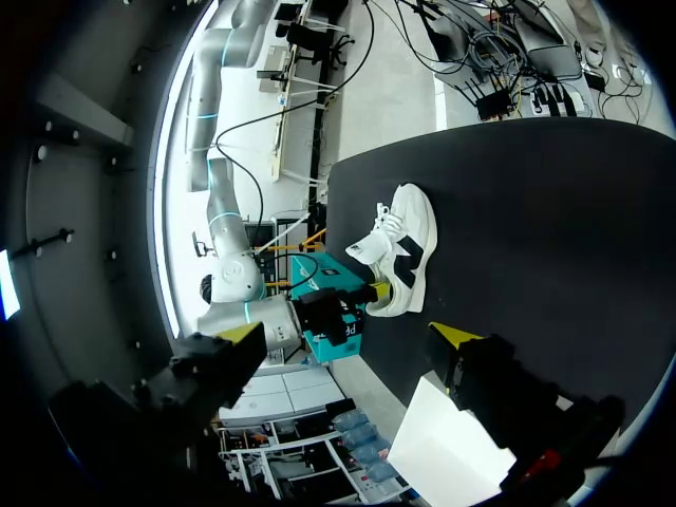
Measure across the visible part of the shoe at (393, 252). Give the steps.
Actual size: about 23.0 cm
Edge pixels: (385, 207), (404, 312)
Size in the image = sqrt((404 - 385)^2 + (312 - 207)^2) = 107 px
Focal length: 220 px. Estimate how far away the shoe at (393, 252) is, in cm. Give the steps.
Distance = focal length * actual size / size in the image = 220 * 23.0 / 107 = 47.3 cm
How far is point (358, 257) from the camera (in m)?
0.41
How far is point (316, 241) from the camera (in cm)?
297.1
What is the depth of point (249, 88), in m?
2.71
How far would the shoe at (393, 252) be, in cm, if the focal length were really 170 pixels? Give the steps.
Distance = focal length * actual size / size in the image = 170 * 23.0 / 107 = 36.5 cm
